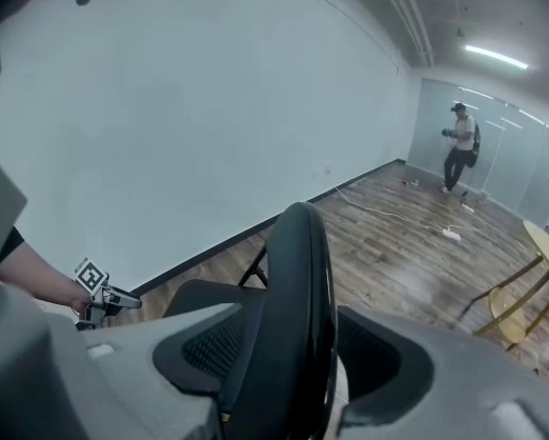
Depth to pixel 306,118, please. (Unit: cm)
~120.3 cm.
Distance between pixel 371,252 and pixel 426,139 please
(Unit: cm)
~381.5 cm.
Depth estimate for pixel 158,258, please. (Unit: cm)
~94.0 cm.
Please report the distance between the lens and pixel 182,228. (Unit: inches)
~38.7 in.
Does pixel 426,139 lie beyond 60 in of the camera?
Yep.
